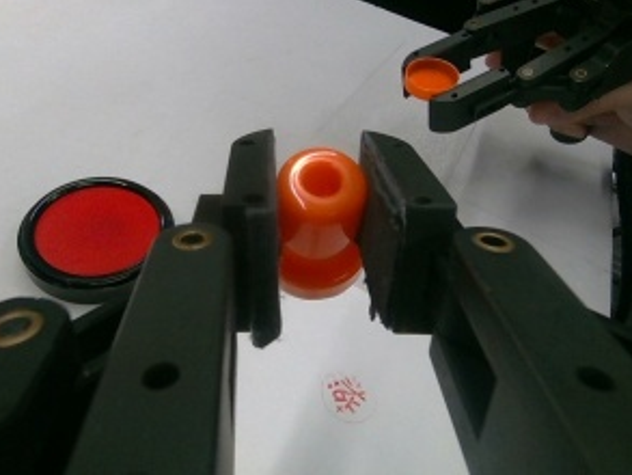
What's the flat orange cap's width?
~27 mm
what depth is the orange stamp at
~95 mm
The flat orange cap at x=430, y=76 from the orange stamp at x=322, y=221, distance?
~175 mm
